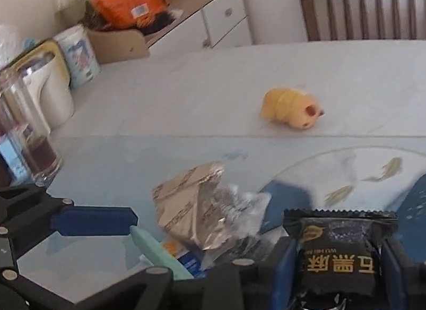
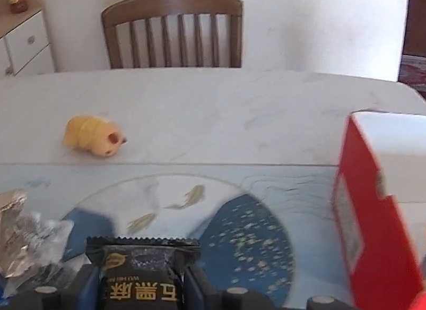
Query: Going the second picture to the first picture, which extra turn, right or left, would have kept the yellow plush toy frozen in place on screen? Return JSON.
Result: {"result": "right"}
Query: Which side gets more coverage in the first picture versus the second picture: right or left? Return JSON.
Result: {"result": "left"}
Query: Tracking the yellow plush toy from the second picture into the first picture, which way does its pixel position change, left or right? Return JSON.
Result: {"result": "right"}
